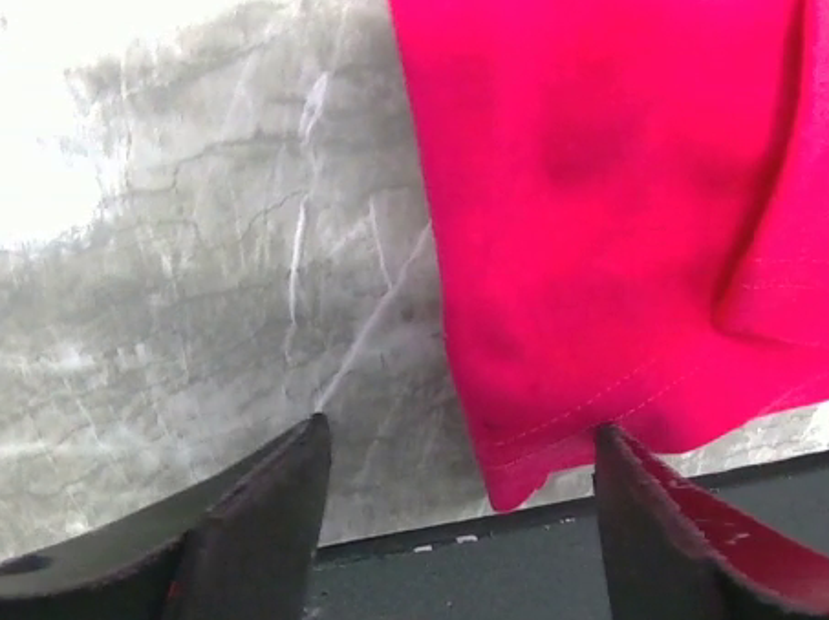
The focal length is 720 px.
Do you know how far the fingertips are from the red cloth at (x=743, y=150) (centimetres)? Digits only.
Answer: 8.2
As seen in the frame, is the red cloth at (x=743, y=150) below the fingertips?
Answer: no
